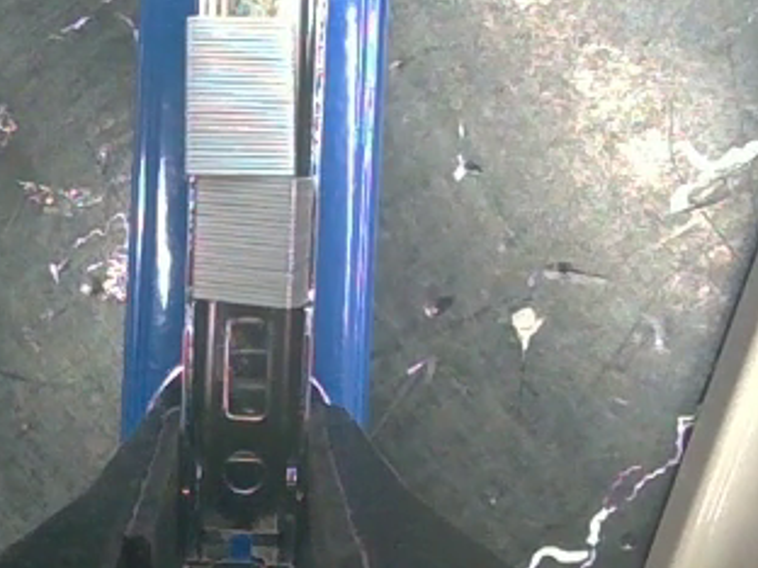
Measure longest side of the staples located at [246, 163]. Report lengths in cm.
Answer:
Approx. 1.9 centimetres.
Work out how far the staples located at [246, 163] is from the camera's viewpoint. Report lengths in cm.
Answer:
Approx. 12.8 centimetres.
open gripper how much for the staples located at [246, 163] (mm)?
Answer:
Approx. 13 millimetres.
